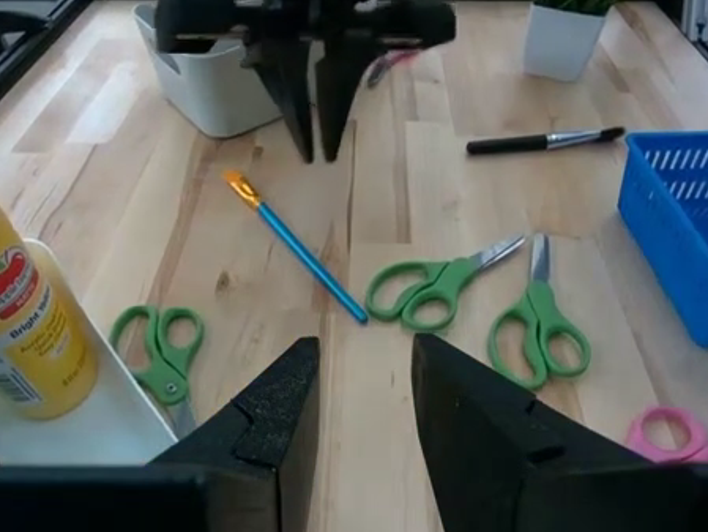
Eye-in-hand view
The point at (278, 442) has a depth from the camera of 62 millimetres.
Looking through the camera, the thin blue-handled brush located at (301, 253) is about 352 millimetres away.
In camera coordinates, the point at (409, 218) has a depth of 385 millimetres.
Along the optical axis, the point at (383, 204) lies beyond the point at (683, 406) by 105 millimetres.
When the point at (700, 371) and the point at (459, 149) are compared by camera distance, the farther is the point at (459, 149).
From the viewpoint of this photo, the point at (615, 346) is 314 millimetres away.
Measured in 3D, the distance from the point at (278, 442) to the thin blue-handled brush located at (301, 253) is 292 millimetres.
